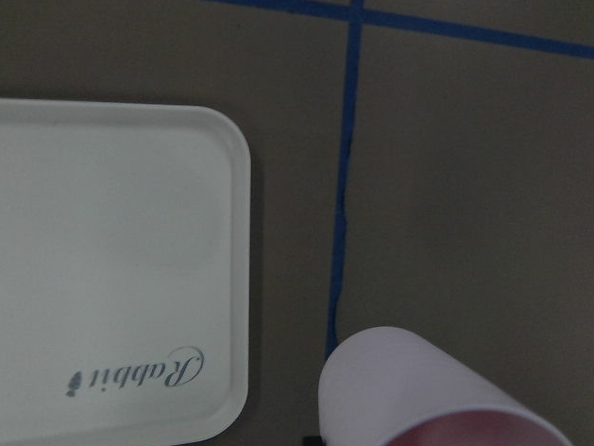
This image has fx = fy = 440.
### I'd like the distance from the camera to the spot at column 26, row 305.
27 cm

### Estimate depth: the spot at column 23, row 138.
26 cm

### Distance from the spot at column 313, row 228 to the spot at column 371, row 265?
6 cm

